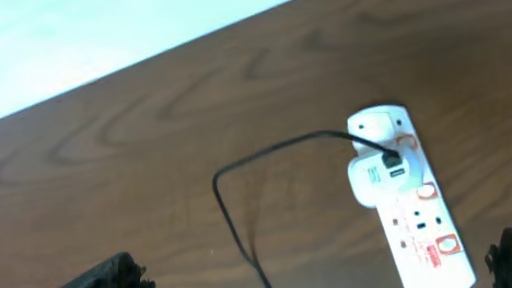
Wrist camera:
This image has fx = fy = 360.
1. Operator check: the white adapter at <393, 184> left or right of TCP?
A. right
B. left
A
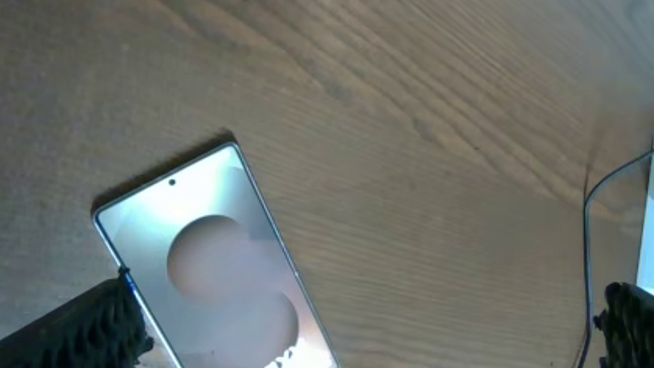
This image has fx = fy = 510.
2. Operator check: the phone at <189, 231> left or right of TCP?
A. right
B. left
B
